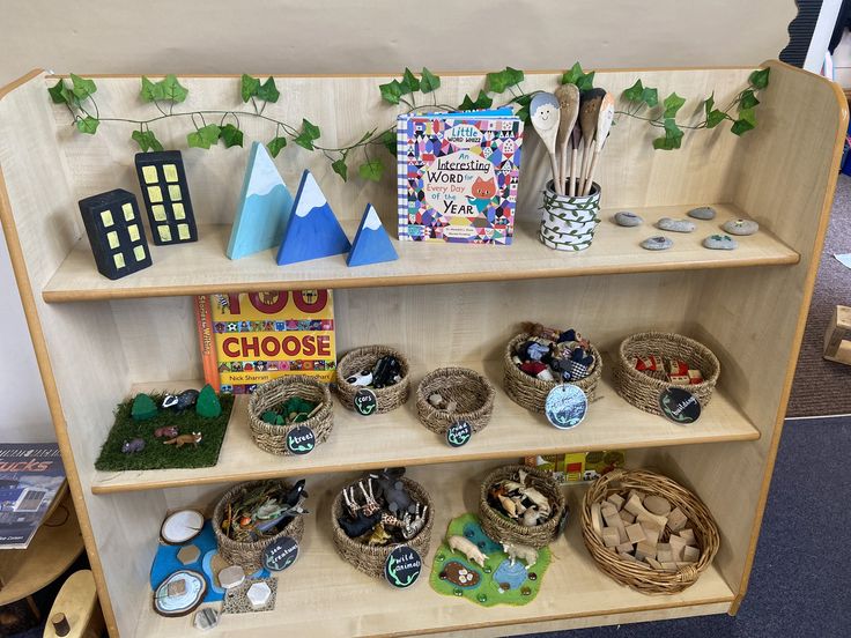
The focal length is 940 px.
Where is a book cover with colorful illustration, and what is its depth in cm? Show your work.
Position in the image: (265, 338)
Edges: (200, 345), (333, 329)
Apparent size = √((333 - 200)² + (345 - 329)²) = 134 px
Physical size ≈ 23.5 cm
Distance from the camera = focal length × physical size / apparent size = 940 × 23.5 / 134 = 164.9 cm
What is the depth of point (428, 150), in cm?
144.7
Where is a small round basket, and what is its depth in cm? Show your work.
Position in the image: (642, 570)
Edges: (592, 484), (701, 573)
Apparent size = √((701 - 592)² + (573 - 484)²) = 141 px
Physical size ≈ 26.6 cm
Distance from the camera = focal length × physical size / apparent size = 940 × 26.6 / 141 = 177.3 cm
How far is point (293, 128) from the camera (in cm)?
147.8
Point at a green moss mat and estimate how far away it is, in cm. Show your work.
Position in the image: (157, 445)
Edges: (101, 449), (227, 428)
Apparent size = √((227 - 101)² + (449 - 428)²) = 128 px
Physical size ≈ 21.3 cm
Distance from the camera = focal length × physical size / apparent size = 940 × 21.3 / 128 = 156.4 cm
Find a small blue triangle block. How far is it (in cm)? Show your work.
Position in the image: (259, 207)
Edges: (252, 253), (265, 147)
Apparent size = √((265 - 252)² + (253 - 147)²) = 107 px
Physical size ≈ 16.4 cm
Distance from the camera = focal length × physical size / apparent size = 940 × 16.4 / 107 = 144.1 cm
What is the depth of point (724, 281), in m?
1.690
